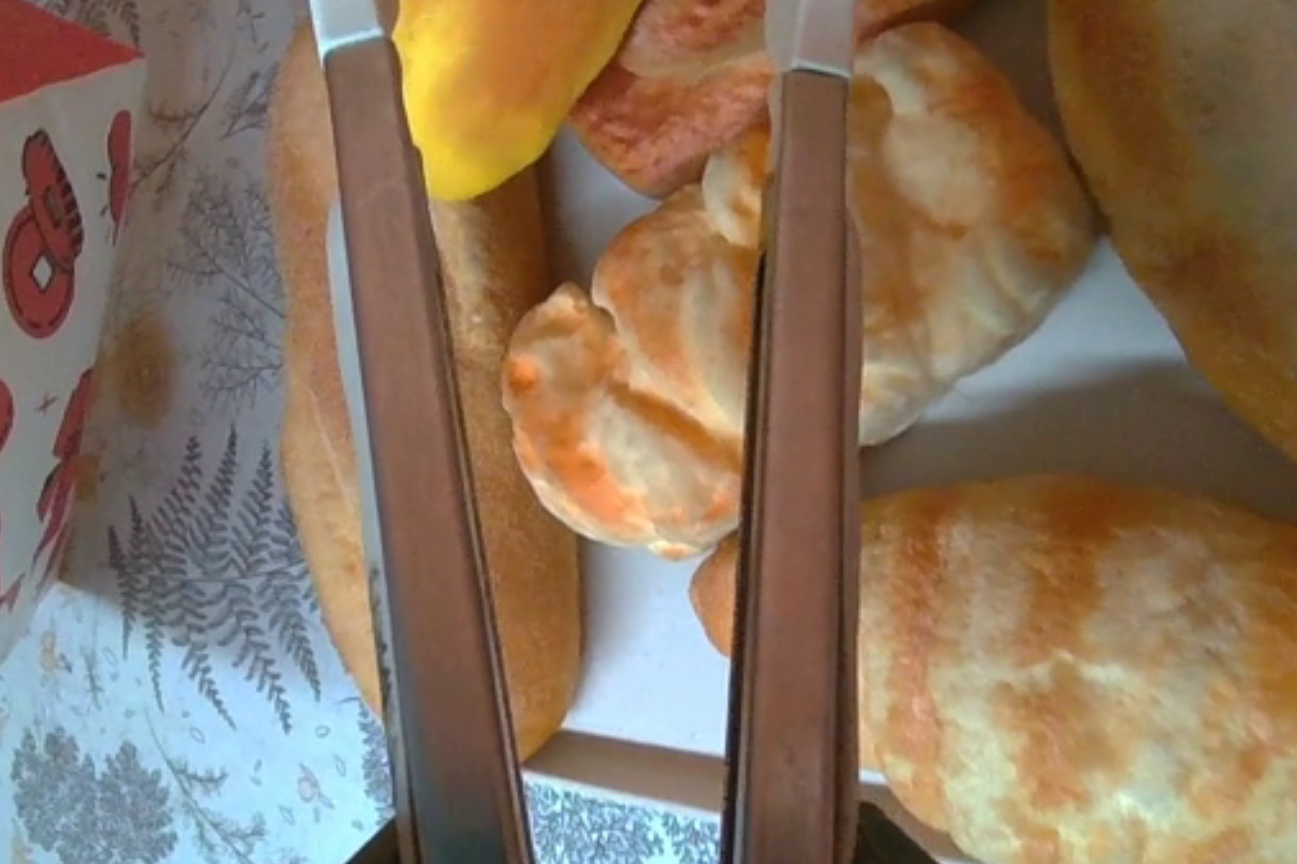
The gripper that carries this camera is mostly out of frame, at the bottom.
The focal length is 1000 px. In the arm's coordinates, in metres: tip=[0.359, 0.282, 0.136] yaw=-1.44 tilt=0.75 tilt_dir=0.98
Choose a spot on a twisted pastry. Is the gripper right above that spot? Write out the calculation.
Twisted pastry: at (634, 383)
Going straight down, the gripper lands at: (632, 856)
Gap right in the picture: about -0.048 m
Gap up in the picture: about 0.057 m
Picture right, in the arm's axes = (cos(yaw), sin(yaw)) = (cos(-1.44), sin(-1.44)) = (0.130, -0.991)
Picture up, in the arm's axes = (-sin(yaw), cos(yaw)) = (0.991, 0.130)
Move = gap right * picture right + gap up * picture up = -0.048 * (0.130, -0.991) + 0.057 * (0.991, 0.130) = (0.050, 0.055) m
Goal = tip + move = (0.359, 0.282) + (0.050, 0.055) = (0.409, 0.337) m
Length of the move = sqrt(0.050^2 + 0.055^2) = 0.074 m
Lined up (within 0.02 m)? 0.074 >= 0.02, so no
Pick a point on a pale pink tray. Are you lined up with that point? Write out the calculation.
Pale pink tray: at (649, 667)
Going straight down, the gripper lands at: (632, 856)
Gap right in the picture: about -0.075 m
Gap up in the picture: about -0.002 m
Picture right, in the arm's axes = (cos(yaw), sin(yaw)) = (cos(-1.44), sin(-1.44)) = (0.130, -0.991)
Picture up, in the arm's axes = (-sin(yaw), cos(yaw)) = (0.991, 0.130)
Move = gap right * picture right + gap up * picture up = -0.075 * (0.130, -0.991) + (-0.002) * (0.991, 0.130) = (-0.012, 0.074) m
Goal = tip + move = (0.359, 0.282) + (-0.012, 0.074) = (0.347, 0.356) m
Length of the move = sqrt((-0.012)^2 + 0.074^2) = 0.075 m
Lined up (within 0.02 m)? 0.075 >= 0.02, so no
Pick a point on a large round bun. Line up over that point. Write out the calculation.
Large round bun: at (1249, 157)
Going straight down, the gripper lands at: (632, 856)
Gap right in the picture: about 0.049 m
Gap up in the picture: about 0.073 m
Picture right, in the arm's axes = (cos(yaw), sin(yaw)) = (cos(-1.44), sin(-1.44)) = (0.130, -0.991)
Picture up, in the arm's axes = (-sin(yaw), cos(yaw)) = (0.991, 0.130)
Move = gap right * picture right + gap up * picture up = 0.049 * (0.130, -0.991) + 0.073 * (0.991, 0.130) = (0.079, -0.039) m
Goal = tip + move = (0.359, 0.282) + (0.079, -0.039) = (0.438, 0.243) m
Length of the move = sqrt(0.079^2 + (-0.039)^2) = 0.088 m
Lined up to begin with (within 0.02 m)? 0.088 >= 0.02, so no
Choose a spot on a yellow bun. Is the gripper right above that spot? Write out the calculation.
Yellow bun: at (519, 3)
Going straight down, the gripper lands at: (632, 856)
Gap right in the picture: about -0.049 m
Gap up in the picture: about 0.115 m
Picture right, in the arm's axes = (cos(yaw), sin(yaw)) = (cos(-1.44), sin(-1.44)) = (0.130, -0.991)
Picture up, in the arm's axes = (-sin(yaw), cos(yaw)) = (0.991, 0.130)
Move = gap right * picture right + gap up * picture up = -0.049 * (0.130, -0.991) + 0.115 * (0.991, 0.130) = (0.108, 0.064) m
Goal = tip + move = (0.359, 0.282) + (0.108, 0.064) = (0.467, 0.346) m
Length of the move = sqrt(0.108^2 + 0.064^2) = 0.126 m
Lined up (within 0.02 m)? 0.126 >= 0.02, so no
